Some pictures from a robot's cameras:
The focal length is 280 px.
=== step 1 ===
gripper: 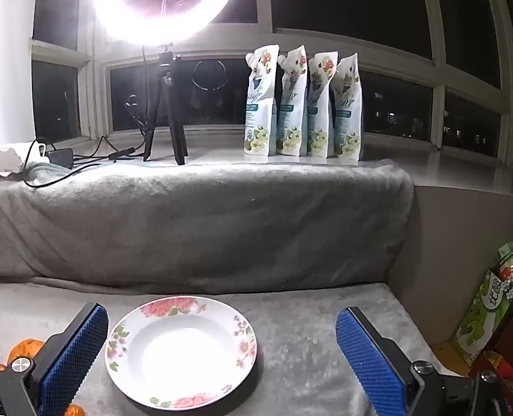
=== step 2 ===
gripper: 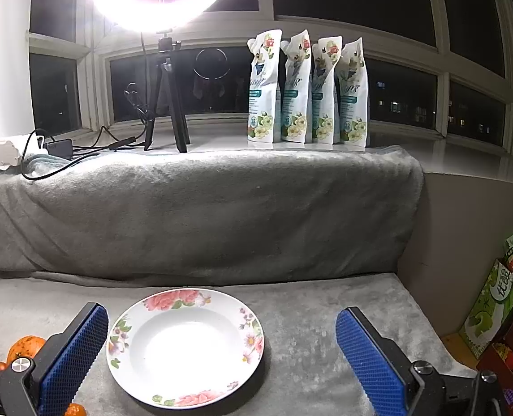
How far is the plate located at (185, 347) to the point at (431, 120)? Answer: 144.9 cm.
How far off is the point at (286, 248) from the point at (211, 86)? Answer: 90.3 cm.
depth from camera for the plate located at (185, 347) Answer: 29.2 cm.
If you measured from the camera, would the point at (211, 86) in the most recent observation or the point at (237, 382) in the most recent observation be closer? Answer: The point at (237, 382) in the most recent observation.
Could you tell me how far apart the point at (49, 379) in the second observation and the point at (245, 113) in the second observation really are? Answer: 113.9 cm.
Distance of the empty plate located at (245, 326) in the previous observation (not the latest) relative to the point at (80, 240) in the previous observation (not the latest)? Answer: 28.0 cm.
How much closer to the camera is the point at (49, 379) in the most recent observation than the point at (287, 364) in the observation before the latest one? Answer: 24.4 cm.
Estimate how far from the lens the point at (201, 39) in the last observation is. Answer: 92.1 cm.
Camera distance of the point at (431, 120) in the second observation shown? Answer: 115.4 cm.
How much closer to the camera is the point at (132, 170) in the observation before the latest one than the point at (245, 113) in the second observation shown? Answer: 73.0 cm.
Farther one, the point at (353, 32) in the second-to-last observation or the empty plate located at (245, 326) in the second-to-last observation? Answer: The point at (353, 32) in the second-to-last observation.
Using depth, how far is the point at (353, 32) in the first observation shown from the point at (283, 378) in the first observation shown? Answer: 128.4 cm.
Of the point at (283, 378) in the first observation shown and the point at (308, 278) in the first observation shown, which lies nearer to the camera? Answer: The point at (283, 378) in the first observation shown.
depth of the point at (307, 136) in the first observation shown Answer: 56.0 cm.
